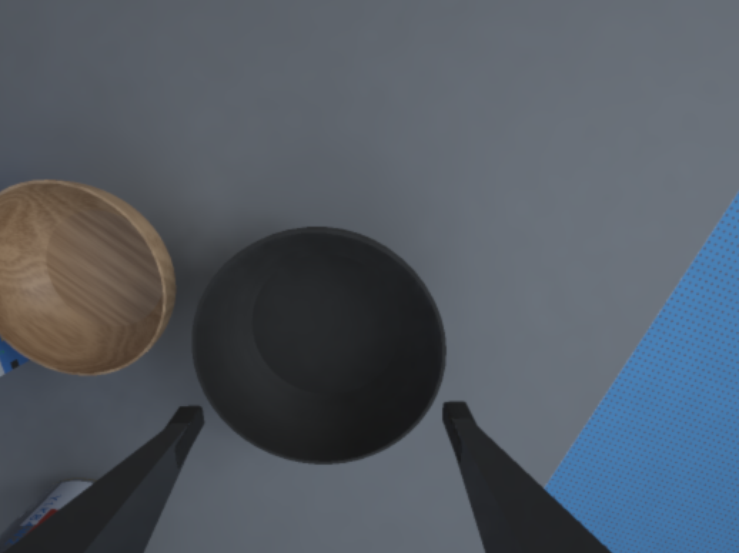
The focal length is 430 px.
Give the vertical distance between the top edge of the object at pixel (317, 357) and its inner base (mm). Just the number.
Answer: 39
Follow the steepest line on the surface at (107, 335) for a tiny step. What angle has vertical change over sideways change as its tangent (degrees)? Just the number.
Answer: 46
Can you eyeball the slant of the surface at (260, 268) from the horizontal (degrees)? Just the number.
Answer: 51
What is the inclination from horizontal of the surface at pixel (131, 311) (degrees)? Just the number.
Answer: 0
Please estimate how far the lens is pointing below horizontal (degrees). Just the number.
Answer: 77
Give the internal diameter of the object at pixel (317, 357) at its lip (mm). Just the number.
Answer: 112
